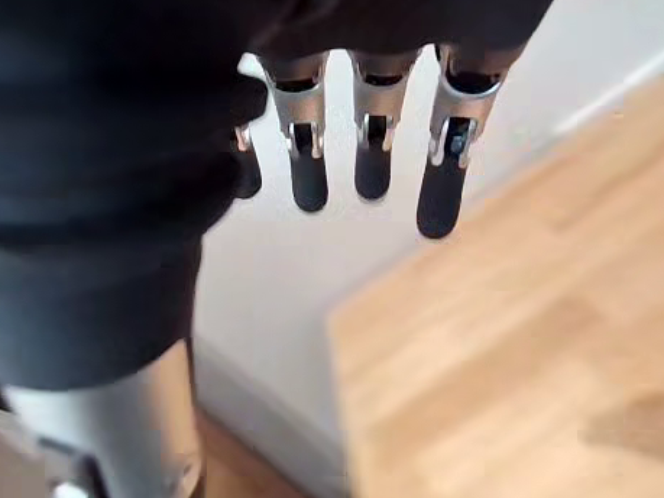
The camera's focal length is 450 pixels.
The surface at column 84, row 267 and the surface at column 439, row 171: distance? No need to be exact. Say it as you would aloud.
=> one hundred nineteen millimetres
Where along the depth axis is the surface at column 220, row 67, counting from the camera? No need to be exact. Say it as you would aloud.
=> sixty-one millimetres
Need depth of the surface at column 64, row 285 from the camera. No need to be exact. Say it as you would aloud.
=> sixty-six millimetres
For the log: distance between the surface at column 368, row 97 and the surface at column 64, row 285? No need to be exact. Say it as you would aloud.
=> one hundred seventeen millimetres
